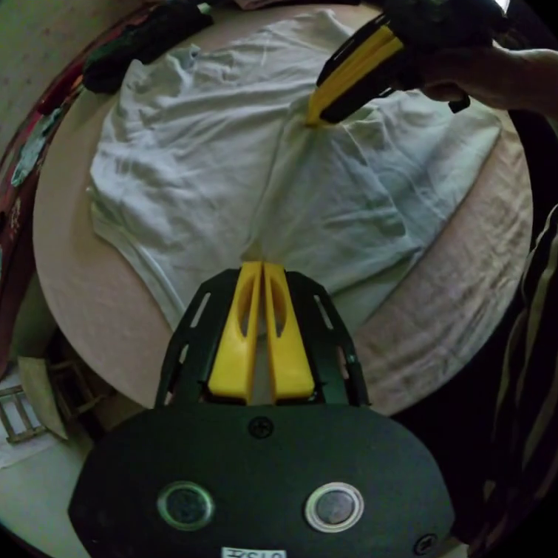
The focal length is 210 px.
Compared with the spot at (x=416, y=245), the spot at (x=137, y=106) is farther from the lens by 35mm.
